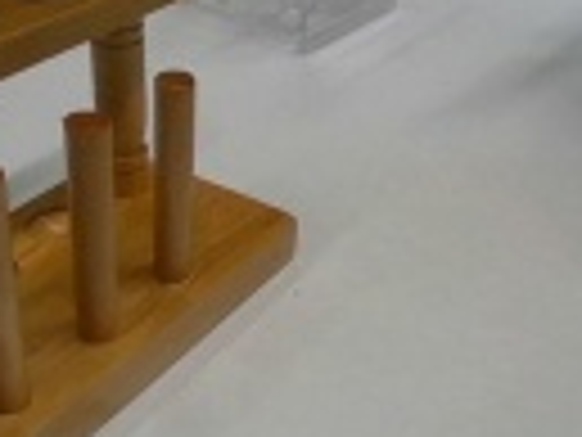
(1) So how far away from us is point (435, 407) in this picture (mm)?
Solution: 245 mm
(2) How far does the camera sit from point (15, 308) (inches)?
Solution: 8.0 in
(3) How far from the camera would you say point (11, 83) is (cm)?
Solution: 38.3 cm
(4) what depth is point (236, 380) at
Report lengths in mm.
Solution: 250 mm
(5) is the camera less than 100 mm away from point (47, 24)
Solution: No
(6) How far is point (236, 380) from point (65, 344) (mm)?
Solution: 44 mm
